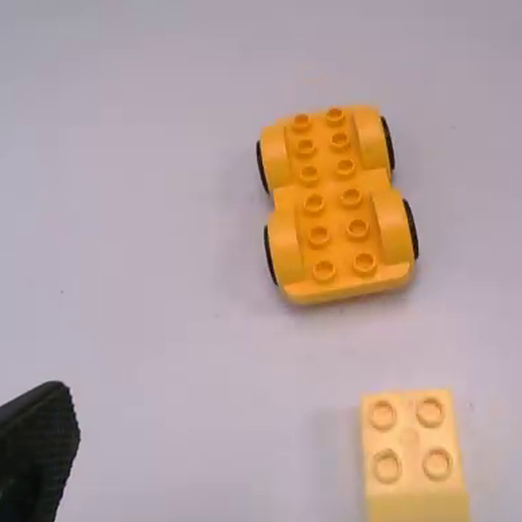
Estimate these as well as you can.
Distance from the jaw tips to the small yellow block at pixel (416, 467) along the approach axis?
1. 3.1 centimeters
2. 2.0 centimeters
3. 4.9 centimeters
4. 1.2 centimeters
3

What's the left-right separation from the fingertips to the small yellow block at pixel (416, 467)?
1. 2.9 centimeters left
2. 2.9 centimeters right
2

